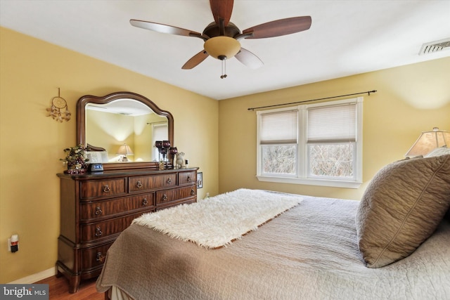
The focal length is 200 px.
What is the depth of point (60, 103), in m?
2.32
